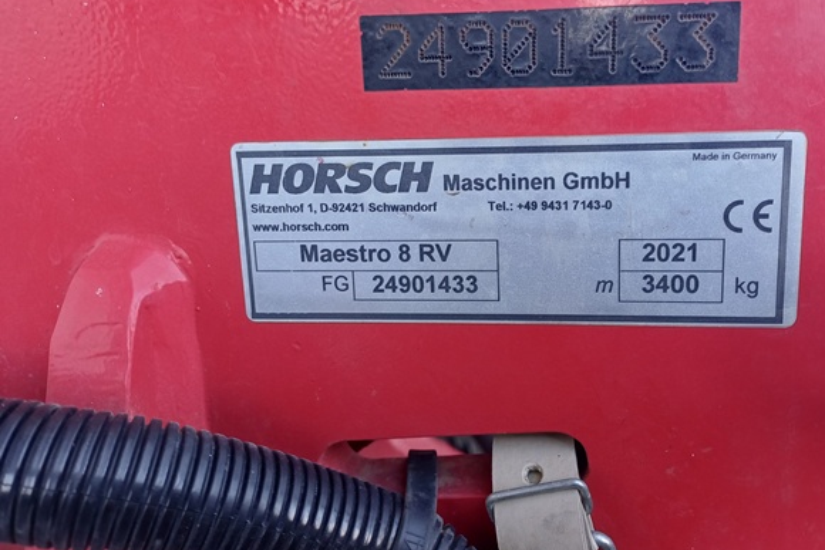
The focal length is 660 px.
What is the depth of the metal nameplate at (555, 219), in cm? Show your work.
Endpoints: (240, 230), (800, 230)
Real size ~ 13.1 cm
Size in the image = 800 - 240 = 560 px
Depth = focal length * real size / size in the image = 660 * 13.1 / 560 = 15.4 cm
